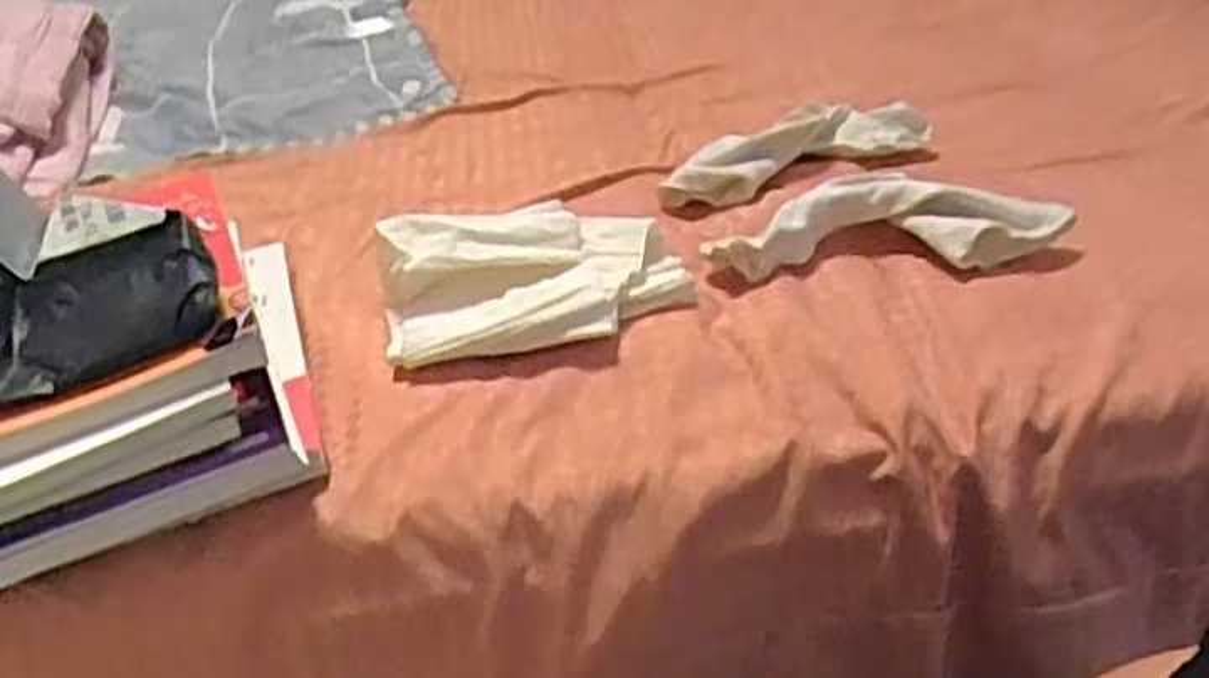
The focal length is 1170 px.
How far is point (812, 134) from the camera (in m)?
0.730
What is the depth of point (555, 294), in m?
0.573
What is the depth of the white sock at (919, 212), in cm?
63.0
